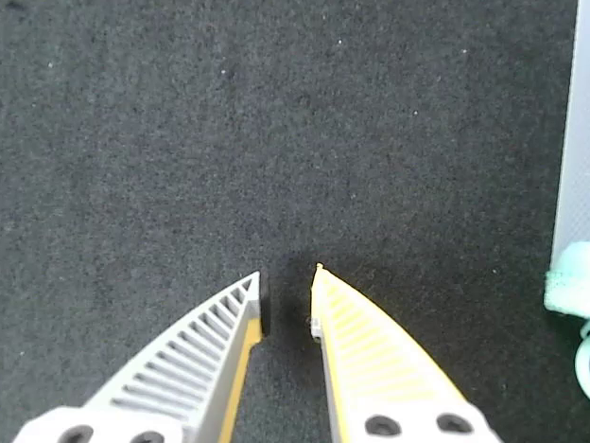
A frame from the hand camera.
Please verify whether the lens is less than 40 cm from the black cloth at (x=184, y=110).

yes

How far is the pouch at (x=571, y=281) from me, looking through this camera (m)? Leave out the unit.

0.137

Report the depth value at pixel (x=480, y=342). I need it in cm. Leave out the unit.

14.9

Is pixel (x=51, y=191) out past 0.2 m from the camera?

no

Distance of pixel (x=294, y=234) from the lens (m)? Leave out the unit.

0.155

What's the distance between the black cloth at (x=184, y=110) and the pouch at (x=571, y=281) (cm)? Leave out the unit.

14.3

